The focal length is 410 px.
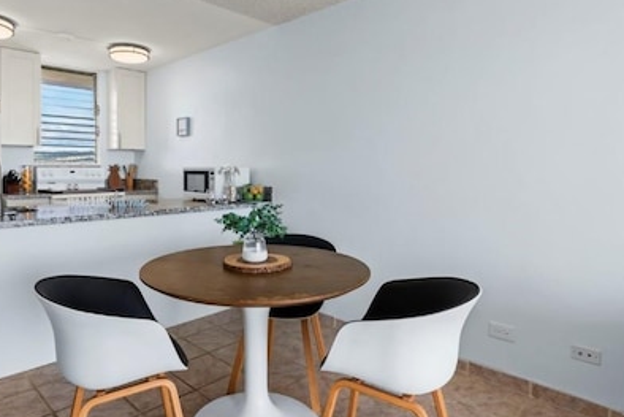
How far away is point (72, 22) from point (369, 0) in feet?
8.13

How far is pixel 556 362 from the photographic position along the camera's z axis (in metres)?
2.40

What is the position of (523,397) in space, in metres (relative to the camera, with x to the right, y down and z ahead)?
(1.10, 0.99, 2.47)

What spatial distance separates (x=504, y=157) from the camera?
2.47 meters

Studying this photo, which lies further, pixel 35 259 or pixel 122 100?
pixel 122 100

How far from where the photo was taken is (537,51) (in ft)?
7.61

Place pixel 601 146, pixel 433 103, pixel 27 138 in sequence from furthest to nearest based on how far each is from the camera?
pixel 27 138, pixel 433 103, pixel 601 146

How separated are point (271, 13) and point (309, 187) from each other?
1.46 meters

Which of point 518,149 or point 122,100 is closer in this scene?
point 518,149

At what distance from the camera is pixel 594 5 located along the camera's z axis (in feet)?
7.10

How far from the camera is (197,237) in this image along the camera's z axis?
3152 millimetres

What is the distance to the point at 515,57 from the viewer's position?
2.39 m

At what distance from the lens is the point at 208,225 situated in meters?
3.23

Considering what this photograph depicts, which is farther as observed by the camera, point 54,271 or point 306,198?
point 306,198

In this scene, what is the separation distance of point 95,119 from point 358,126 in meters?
3.68

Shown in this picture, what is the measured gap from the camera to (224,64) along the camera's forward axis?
399 cm

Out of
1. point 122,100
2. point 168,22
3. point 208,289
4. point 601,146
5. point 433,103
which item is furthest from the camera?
point 122,100

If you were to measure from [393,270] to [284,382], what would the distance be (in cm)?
107

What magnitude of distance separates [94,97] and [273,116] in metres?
2.87

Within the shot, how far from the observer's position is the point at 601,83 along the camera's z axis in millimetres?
2179

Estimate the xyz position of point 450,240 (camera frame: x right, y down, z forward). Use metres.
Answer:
(0.83, 0.18, 2.70)

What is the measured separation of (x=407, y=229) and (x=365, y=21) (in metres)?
1.51

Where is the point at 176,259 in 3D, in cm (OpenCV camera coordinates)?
(-67, 24, 195)
